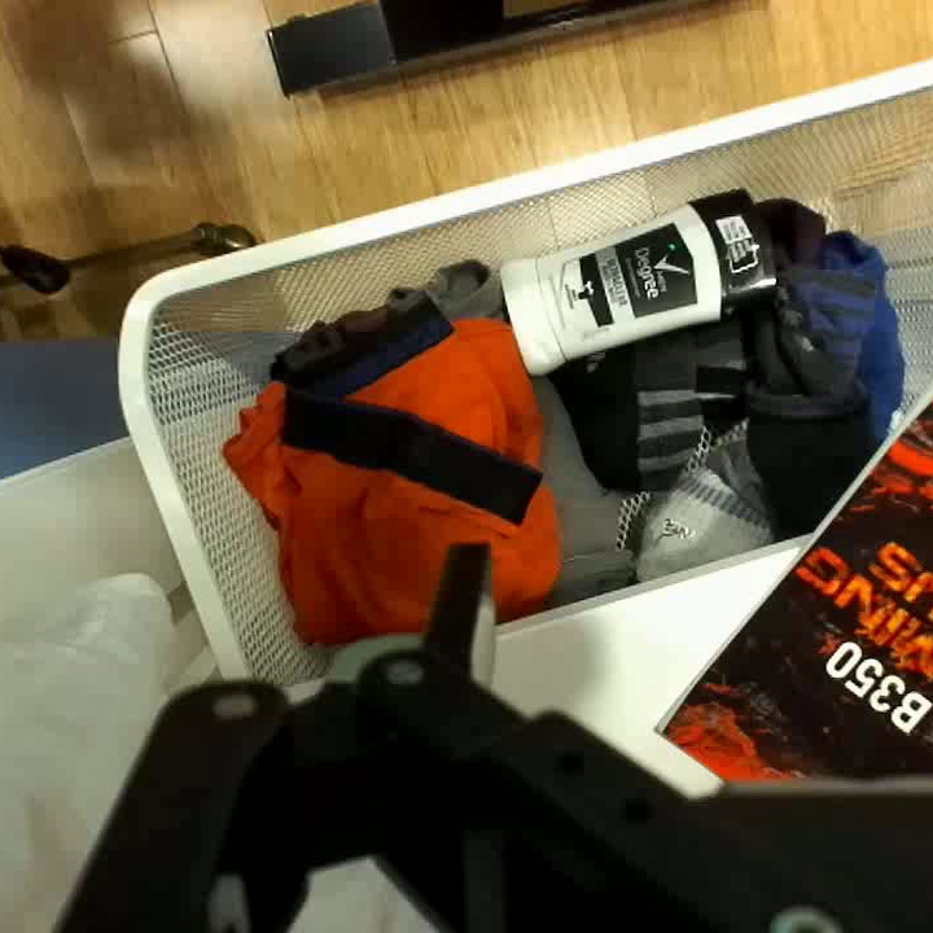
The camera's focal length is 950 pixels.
Turning the camera which way, left or right, would fail to move the white deodorant bottle at (652,280) toward the centre of the frame?
(A) right
(B) left
-> B
If a tool must reach the book from the side not facing the white deodorant bottle at (652,280), is that right or left, from the camera's view?
(A) left
(B) right
-> B
Panning which way, right or left, would be sensible if you want the book centred in the shot?
(A) right
(B) left
-> A
